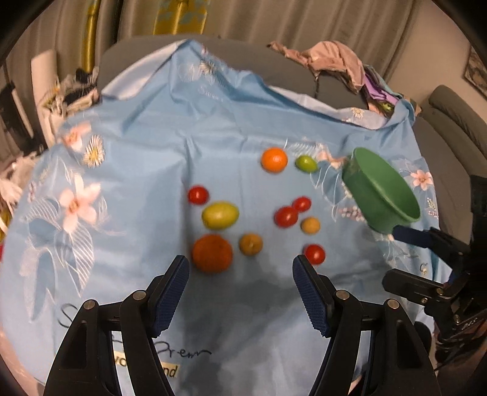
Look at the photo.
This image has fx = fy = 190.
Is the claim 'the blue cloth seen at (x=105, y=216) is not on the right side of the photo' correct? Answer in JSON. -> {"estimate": "yes"}
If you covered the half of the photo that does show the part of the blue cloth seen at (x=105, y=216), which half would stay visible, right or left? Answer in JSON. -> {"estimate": "right"}
